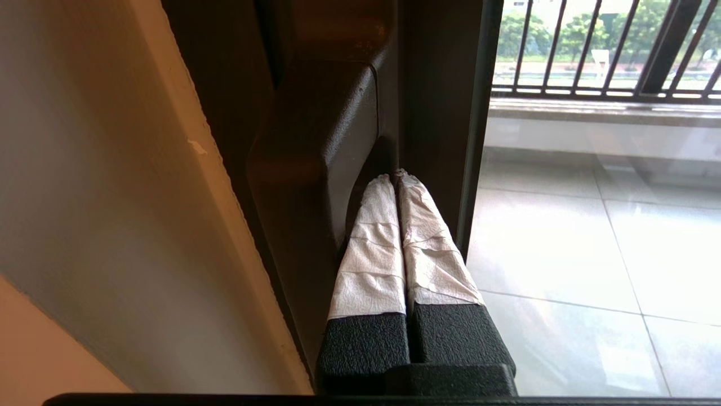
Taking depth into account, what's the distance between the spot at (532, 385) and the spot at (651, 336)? about 0.44 m
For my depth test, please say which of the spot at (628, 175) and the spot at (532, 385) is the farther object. the spot at (628, 175)
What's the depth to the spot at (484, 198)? about 1.65 m
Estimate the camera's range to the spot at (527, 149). about 1.80 m
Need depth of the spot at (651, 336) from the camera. about 1.12 m
